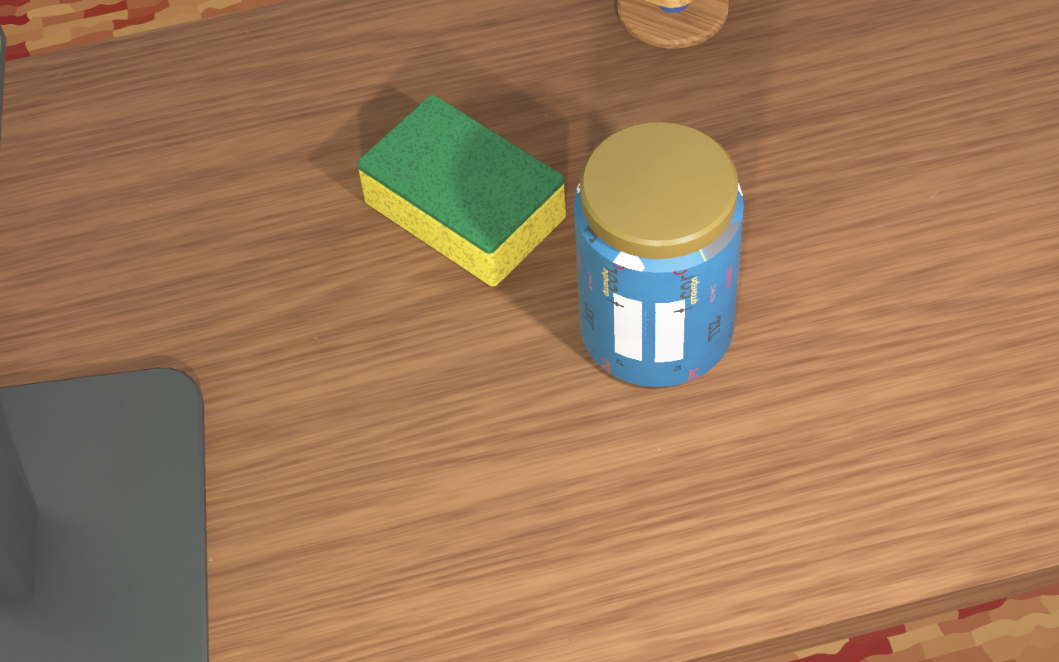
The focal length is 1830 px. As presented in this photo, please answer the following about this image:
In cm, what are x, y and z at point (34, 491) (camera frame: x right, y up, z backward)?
(-27.1, -8.8, -99.9)

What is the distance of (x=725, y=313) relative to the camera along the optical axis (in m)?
0.99

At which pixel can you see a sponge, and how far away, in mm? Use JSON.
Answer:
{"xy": [462, 189], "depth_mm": 1064}

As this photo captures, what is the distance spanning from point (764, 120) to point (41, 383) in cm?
46.2

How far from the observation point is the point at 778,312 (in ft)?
3.45

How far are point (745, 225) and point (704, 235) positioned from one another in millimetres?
173

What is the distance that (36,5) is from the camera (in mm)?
2462

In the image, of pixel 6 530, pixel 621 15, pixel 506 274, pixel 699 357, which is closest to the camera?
pixel 6 530

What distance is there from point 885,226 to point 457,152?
257 millimetres

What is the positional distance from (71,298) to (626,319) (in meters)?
0.34

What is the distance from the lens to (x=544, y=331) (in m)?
1.05

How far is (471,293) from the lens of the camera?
3.512ft

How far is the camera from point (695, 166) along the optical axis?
94.2 cm

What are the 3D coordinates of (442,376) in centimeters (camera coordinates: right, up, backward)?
(-5.0, -2.6, -103.9)

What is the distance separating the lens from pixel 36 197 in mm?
1128

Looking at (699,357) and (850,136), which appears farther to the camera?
(850,136)

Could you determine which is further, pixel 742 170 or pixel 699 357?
pixel 742 170

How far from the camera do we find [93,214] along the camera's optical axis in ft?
3.67
